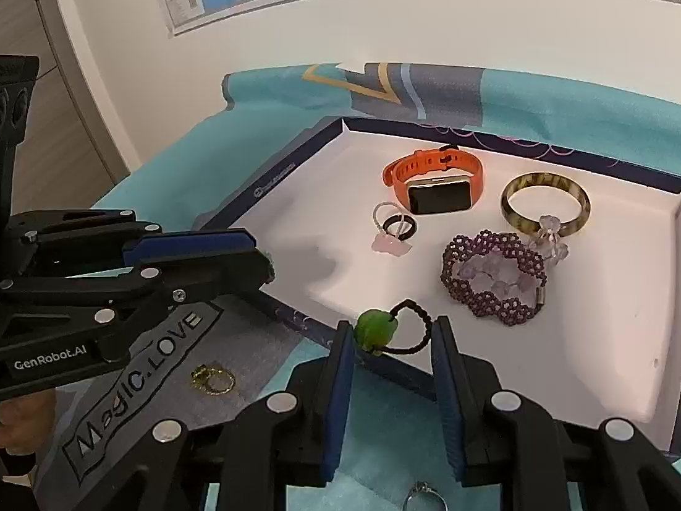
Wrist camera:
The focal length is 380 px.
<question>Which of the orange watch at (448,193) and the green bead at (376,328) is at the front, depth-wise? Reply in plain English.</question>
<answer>In this photo, of the orange watch at (448,193) and the green bead at (376,328), the one closer to the camera is the green bead.</answer>
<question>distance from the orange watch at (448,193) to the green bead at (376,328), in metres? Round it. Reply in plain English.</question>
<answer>The distance from the orange watch at (448,193) to the green bead at (376,328) is 0.14 metres.</answer>
